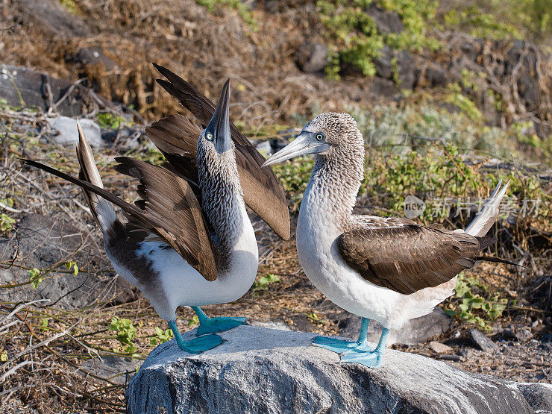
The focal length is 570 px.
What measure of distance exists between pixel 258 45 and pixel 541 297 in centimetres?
788

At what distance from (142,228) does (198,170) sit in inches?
21.3

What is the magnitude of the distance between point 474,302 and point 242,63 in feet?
23.6

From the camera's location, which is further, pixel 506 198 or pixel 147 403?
pixel 506 198

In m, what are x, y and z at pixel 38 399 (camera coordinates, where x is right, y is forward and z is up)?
(-1.49, 3.57, -1.21)

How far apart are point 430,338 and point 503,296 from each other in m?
0.94

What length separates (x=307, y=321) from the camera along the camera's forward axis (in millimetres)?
4807

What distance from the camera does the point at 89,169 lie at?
3287 mm

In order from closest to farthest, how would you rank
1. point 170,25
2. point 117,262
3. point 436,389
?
point 436,389
point 117,262
point 170,25

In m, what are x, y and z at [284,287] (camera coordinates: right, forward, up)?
(0.08, 5.31, -0.75)

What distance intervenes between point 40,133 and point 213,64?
4754 millimetres

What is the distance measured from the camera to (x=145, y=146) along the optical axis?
6.73 metres

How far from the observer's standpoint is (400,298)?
3118mm

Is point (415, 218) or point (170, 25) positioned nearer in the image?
point (415, 218)

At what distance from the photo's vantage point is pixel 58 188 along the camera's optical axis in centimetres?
557

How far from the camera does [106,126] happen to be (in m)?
7.51

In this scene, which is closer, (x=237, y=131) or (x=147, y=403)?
(x=147, y=403)

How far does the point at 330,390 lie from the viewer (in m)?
2.86

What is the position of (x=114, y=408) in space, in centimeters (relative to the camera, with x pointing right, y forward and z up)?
(-103, 363, -128)

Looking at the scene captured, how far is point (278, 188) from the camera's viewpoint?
156 inches

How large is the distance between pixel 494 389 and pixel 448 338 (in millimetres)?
1848

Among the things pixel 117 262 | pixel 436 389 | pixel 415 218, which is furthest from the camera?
pixel 415 218

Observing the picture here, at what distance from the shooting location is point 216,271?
10.2 feet
